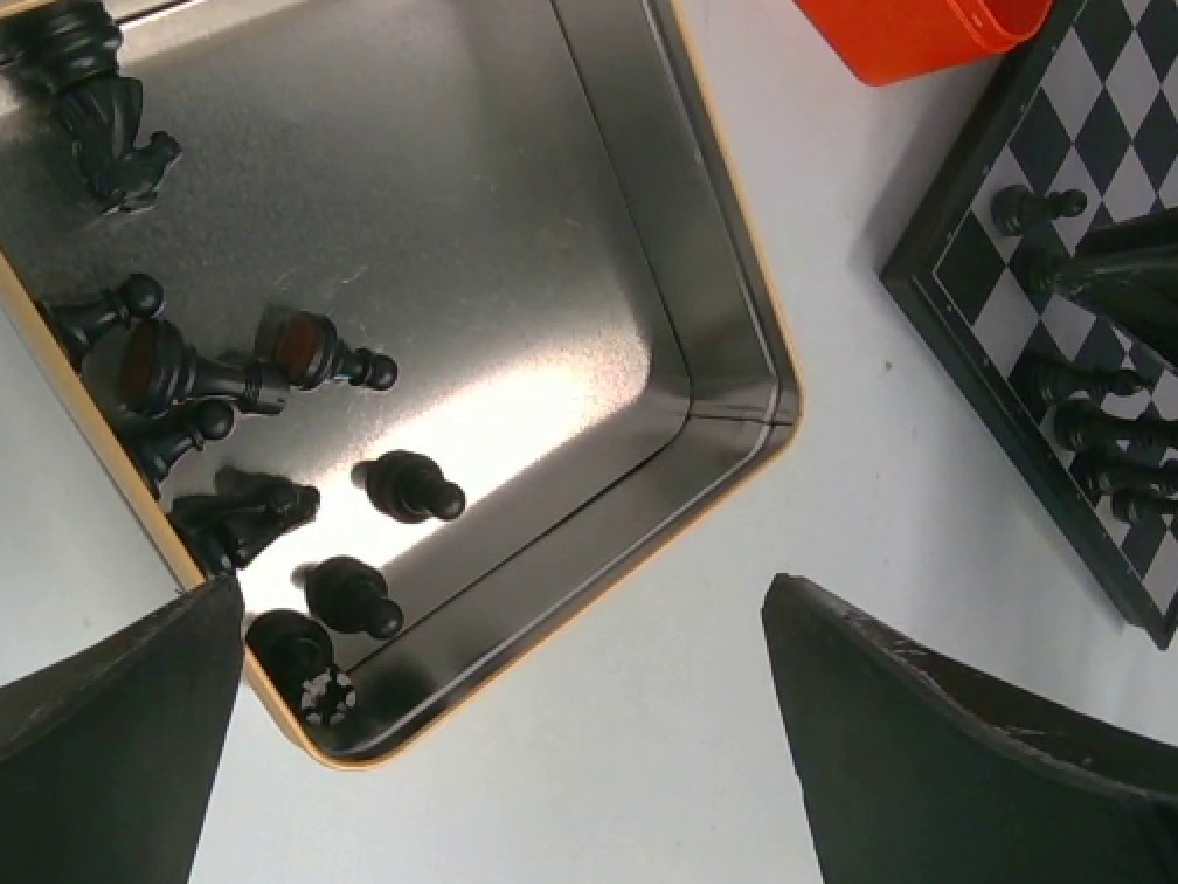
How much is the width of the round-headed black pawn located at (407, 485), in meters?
0.020 m
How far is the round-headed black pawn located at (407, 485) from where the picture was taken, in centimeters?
Approximately 26.1 cm.
